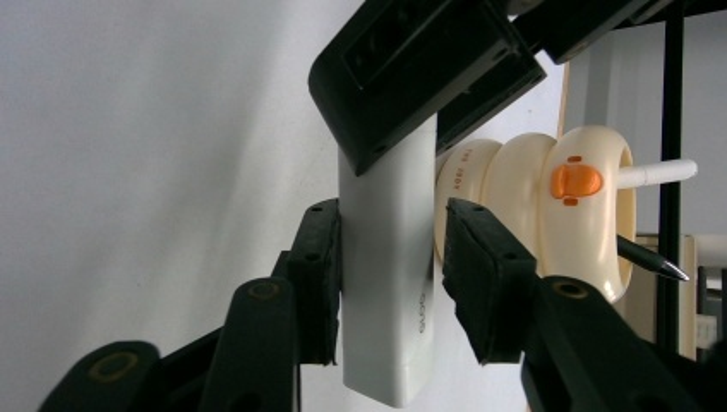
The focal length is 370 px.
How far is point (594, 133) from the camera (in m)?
0.192
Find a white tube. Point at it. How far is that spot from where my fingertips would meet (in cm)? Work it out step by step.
Where the fingertips would meet: at (392, 227), depth ≈ 11.2 cm
White tube: at (386, 196), depth ≈ 7.7 cm
Forward = object depth − fingertip depth = 7.7 − 11.2 = -3.5 cm
Right of the fingertips ≈ -0.4 cm
Down from the fingertips ≈ -0.8 cm
Straight-line distance = √(forward² + right² + down²) = √((-3.5)² + (-0.4)² + (-0.8)²) = 3.6 cm
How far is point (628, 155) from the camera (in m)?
0.215
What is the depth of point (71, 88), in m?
0.101
